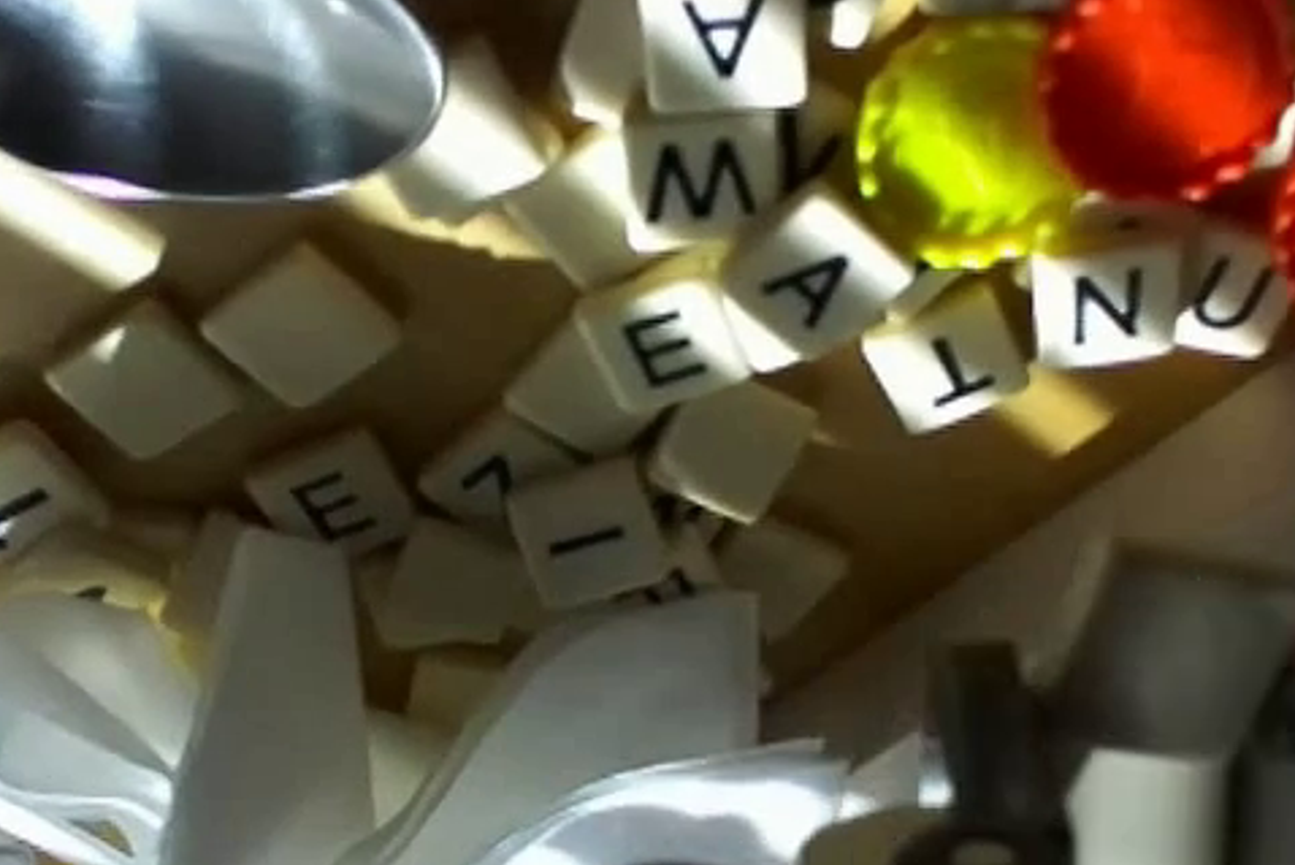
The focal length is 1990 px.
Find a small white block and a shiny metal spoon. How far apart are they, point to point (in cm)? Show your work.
Small white block: at (302, 329), depth: about 25.4 cm
Shiny metal spoon: at (158, 44), depth: about 21.8 cm
Difference across the image: about 2.8 cm
Depth difference = 25.4 - 21.8 = 3.6 cm
Total distance = sqrt(difference across the image^2 + depth difference^2) = sqrt(2.8^2 + 3.6^2) = 4.6 cm
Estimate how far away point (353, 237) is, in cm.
25.0
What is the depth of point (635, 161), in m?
0.237
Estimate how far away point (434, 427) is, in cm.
27.1
